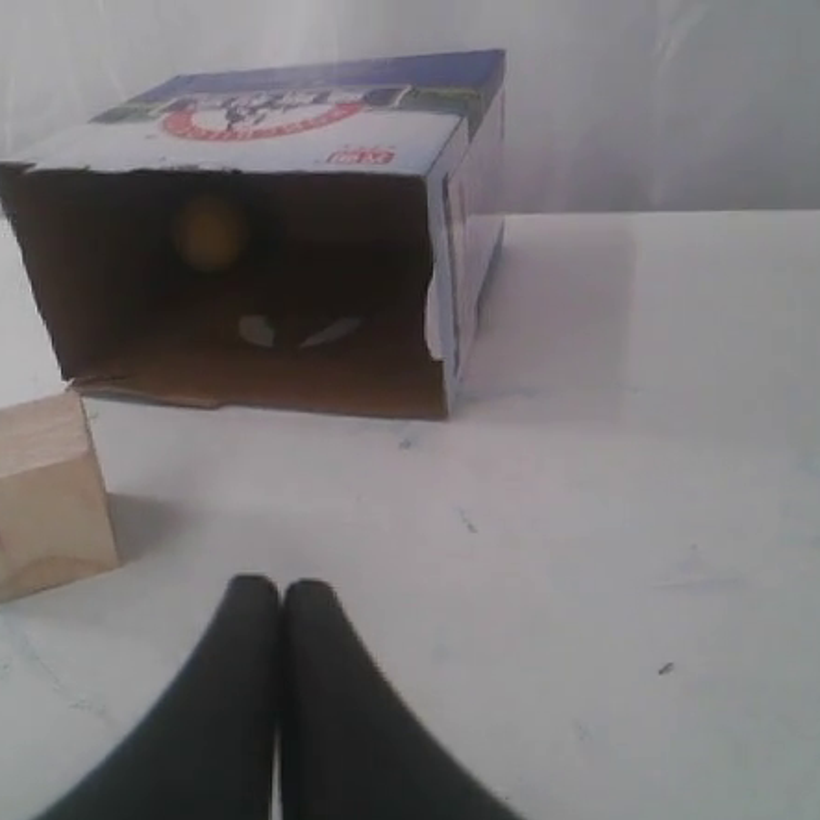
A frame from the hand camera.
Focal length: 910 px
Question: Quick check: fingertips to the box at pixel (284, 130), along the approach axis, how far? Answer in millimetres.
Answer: 408 millimetres more.

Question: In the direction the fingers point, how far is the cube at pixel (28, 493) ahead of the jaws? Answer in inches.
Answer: 9.6 inches ahead.

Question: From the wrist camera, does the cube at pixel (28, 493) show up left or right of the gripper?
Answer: Left for the cube at pixel (28, 493).

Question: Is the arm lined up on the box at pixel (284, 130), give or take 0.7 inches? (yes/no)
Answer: no

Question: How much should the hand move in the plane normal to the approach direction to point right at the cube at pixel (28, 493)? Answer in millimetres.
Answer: You'd move 102 millimetres to the left and 96 millimetres down.

